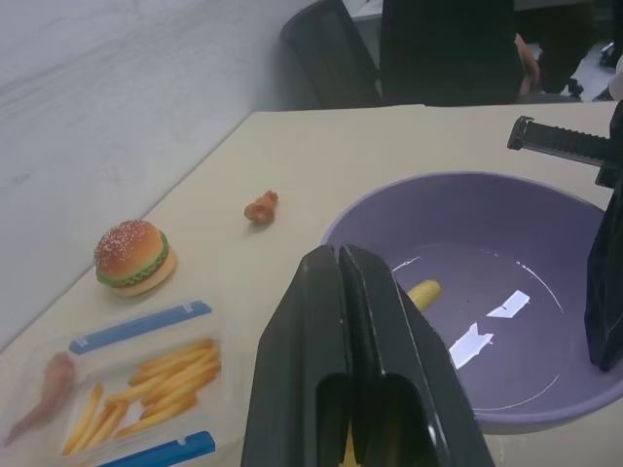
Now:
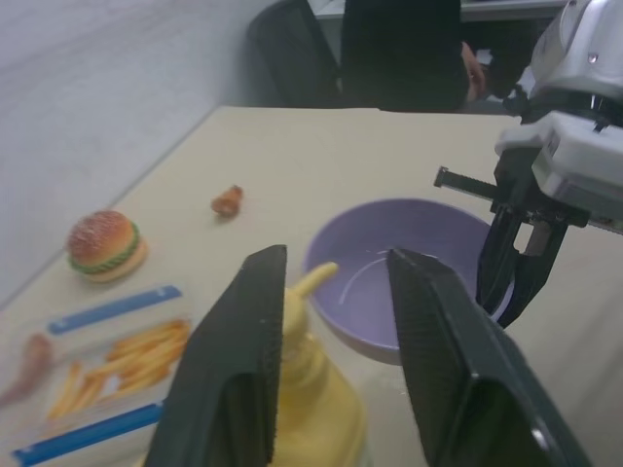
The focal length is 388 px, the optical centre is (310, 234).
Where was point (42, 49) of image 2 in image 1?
[73, 57]
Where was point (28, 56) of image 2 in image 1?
[60, 65]
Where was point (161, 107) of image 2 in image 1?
[193, 114]
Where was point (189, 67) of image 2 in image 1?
[221, 73]
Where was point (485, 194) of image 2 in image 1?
moved
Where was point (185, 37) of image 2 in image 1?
[217, 42]
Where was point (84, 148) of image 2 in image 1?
[115, 157]
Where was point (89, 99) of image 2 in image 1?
[120, 107]
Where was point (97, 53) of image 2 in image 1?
[129, 61]
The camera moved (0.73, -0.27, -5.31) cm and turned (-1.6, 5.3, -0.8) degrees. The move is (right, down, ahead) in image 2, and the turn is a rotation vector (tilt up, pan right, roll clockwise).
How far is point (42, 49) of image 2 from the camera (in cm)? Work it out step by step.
Same point in image 1: (73, 57)
Lens distortion: small
Corrected for the turn = (73, 57) rotated by (1.6, -5.3, 0.8) degrees = (20, 28)
Parallax in x = 20 - 42 = -22 px
Pixels from centre = 20 - 310 = -290 px
Depth = (focal length * move right - pixels from centre * move ahead) / parallax = (388 * 0.73 - (-290) * (-5.31)) / (-22) = (283.24 - 1539.9) / (-22) = -1256.66 / (-22) = 57.1 cm
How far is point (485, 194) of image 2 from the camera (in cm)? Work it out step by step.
Same point in image 1: it moved, so can't triangulate
Depth ≈ 23.2 cm
